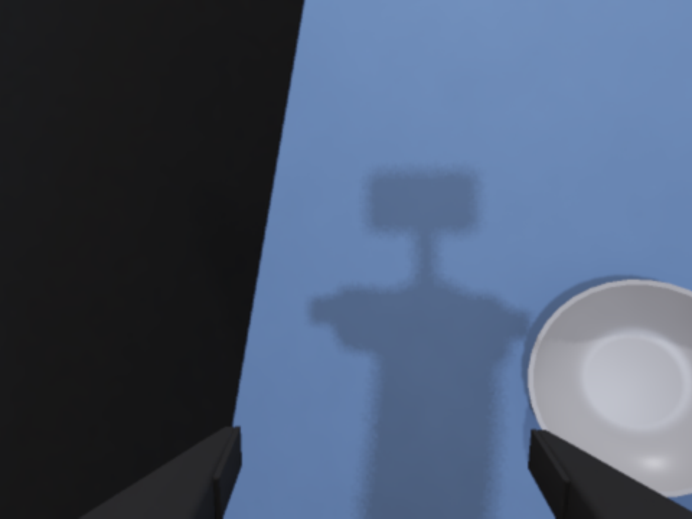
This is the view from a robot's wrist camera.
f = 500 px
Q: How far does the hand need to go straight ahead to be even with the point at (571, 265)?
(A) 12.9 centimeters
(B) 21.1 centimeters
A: (B)
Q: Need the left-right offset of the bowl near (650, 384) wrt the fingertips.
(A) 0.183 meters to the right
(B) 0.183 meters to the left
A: (A)
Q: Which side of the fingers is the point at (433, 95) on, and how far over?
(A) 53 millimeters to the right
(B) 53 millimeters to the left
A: (A)
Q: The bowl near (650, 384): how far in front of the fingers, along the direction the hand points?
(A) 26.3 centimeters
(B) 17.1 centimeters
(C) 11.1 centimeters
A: (B)
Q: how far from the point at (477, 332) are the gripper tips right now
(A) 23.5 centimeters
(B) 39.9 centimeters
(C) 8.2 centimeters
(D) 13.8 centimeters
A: (A)
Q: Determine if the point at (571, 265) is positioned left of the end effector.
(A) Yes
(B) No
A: (B)
